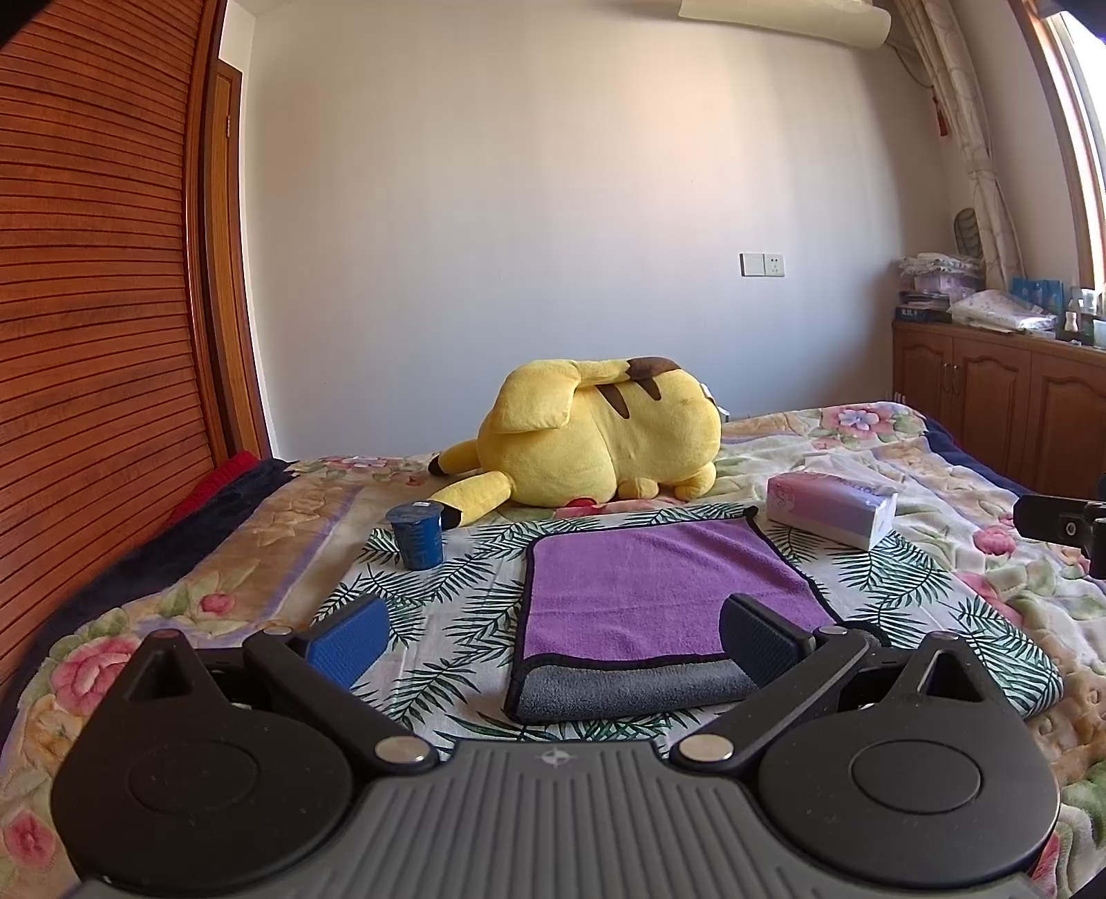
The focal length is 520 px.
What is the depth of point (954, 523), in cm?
57.2
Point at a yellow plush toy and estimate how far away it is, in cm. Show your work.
Location: (566, 432)
Opposite edges: (565, 360), (580, 498)
Apparent span = sqrt((580 - 565)**2 + (498 - 360)**2) = 139 px
Physical span ~ 21.2 cm
Depth = focal length * physical span / apparent span = 520 * 21.2 / 139 = 79.3 cm
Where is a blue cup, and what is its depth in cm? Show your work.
Location: (416, 523)
Opposite edges: (412, 503), (427, 568)
Apparent span = sqrt((427 - 412)**2 + (568 - 503)**2) = 67 px
Physical span ~ 7.8 cm
Depth = focal length * physical span / apparent span = 520 * 7.8 / 67 = 60.5 cm
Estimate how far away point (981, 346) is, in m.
1.164
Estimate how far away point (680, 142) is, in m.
1.496
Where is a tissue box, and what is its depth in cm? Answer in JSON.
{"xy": [850, 513], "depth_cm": 52.1}
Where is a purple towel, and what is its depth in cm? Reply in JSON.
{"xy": [620, 606], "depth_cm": 46.7}
